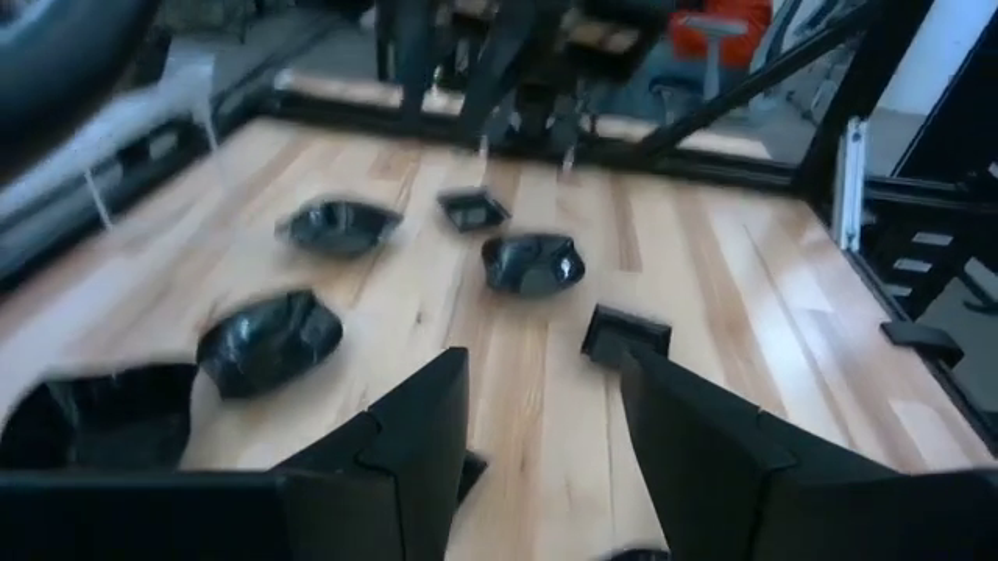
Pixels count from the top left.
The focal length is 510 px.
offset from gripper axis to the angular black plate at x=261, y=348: left: 16.9 cm / down: 9.6 cm
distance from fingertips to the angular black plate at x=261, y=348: 27.8 cm
